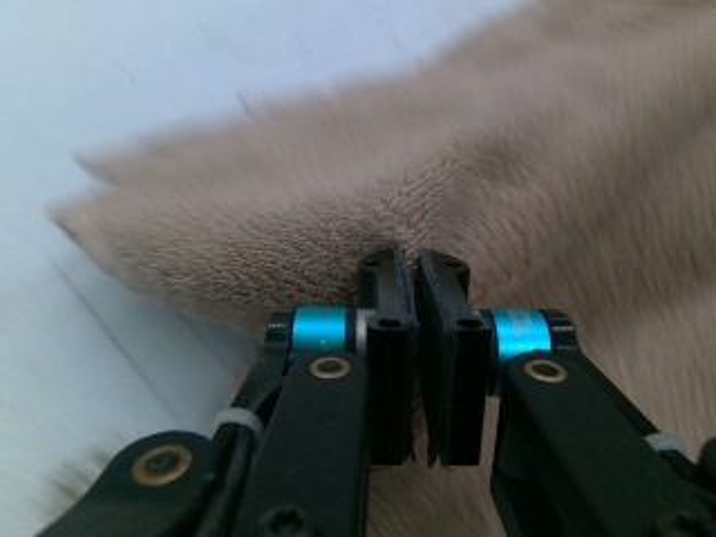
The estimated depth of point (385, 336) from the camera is 8.1 cm.
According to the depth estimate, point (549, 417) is 6.2 cm from the camera.
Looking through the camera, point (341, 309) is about 9.0 cm away.
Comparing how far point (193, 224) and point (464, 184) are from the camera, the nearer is point (193, 224).
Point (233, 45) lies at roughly 23.7 cm from the camera.
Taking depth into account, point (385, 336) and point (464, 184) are 7.8 cm apart.
